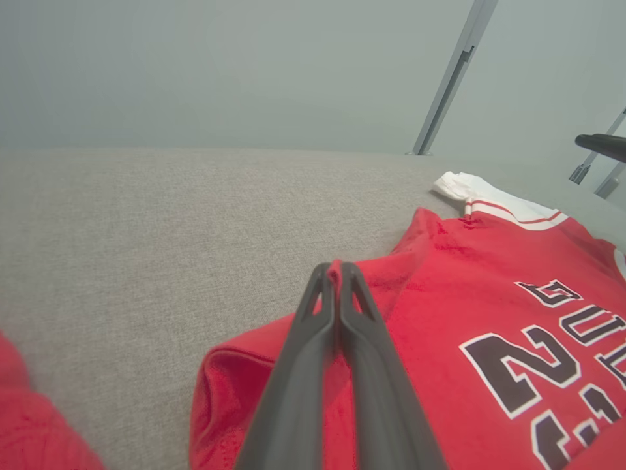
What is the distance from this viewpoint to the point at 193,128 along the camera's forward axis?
23.09 inches

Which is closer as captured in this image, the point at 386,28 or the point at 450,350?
the point at 450,350

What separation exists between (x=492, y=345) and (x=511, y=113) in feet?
3.13

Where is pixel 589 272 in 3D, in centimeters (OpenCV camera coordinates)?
(24.9, 3.3, 26.2)

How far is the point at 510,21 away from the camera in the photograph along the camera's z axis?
2.317 ft

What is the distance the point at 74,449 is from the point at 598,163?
170.3 centimetres

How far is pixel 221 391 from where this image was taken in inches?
4.67

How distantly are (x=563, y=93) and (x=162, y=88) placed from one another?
1.09 metres

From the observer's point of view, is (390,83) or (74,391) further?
(390,83)

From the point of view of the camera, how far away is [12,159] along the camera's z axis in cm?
23.9

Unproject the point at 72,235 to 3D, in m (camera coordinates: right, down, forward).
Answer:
(-0.135, 0.001, 0.190)

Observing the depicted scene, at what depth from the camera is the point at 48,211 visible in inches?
8.01

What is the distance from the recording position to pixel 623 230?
413 millimetres

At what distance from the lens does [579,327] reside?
20.6 cm

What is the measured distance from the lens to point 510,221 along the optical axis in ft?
0.94

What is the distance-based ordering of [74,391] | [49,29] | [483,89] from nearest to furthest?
1. [74,391]
2. [49,29]
3. [483,89]

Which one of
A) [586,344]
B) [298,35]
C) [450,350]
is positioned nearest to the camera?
[450,350]

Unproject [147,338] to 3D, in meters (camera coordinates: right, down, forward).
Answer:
(-0.074, 0.047, 0.147)

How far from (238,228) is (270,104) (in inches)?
18.21

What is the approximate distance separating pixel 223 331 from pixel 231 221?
9.0 cm

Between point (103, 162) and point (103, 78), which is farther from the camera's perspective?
point (103, 78)

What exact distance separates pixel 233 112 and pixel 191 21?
0.482 feet

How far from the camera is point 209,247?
0.20 m
